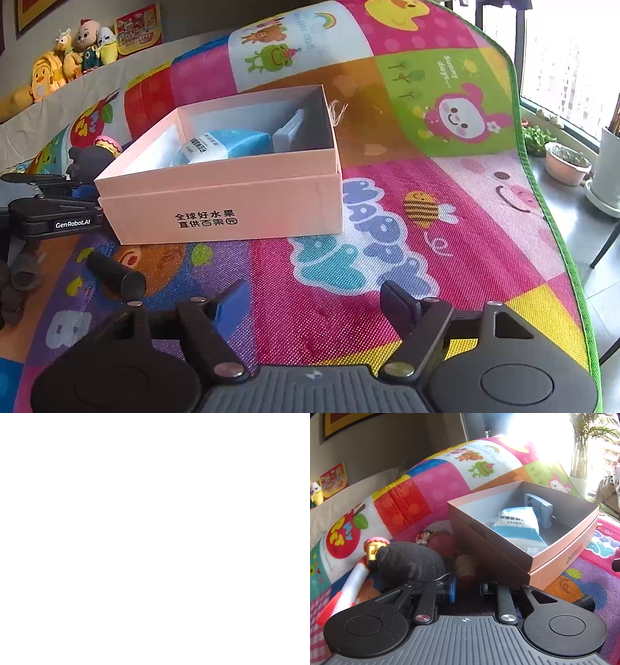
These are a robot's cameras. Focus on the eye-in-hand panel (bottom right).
The white-and-red marker @ x=347, y=591 — depth? (in centimetres) No need to be exact. Spell it out.
fifteen centimetres
Find the distance between the pink cardboard box @ x=562, y=552 and the white-and-red marker @ x=347, y=591. (in centimetres) No need to be exact. Spell it out.
twenty-eight centimetres
Order the pale blue charger @ x=538, y=508 and the blue-and-white wipes pack @ x=515, y=525 by distance to the camera: which is closest?
the blue-and-white wipes pack
what is distance of the dark plush bear @ x=408, y=562 to the camera
(in centimetres) No need to be exact. Spell it out.
fourteen centimetres
So how far away from us is the pink cardboard box @ x=562, y=552 in this picture? (in centimetres) No need to be exact. Spell it out.
twelve centimetres
Verify: point x=489, y=452 has smaller depth from the camera than point x=397, y=531. (Y/N)
N
i need the depth for point x=360, y=590
(in centimetres) No need to be exact. Spell it out.
nineteen centimetres
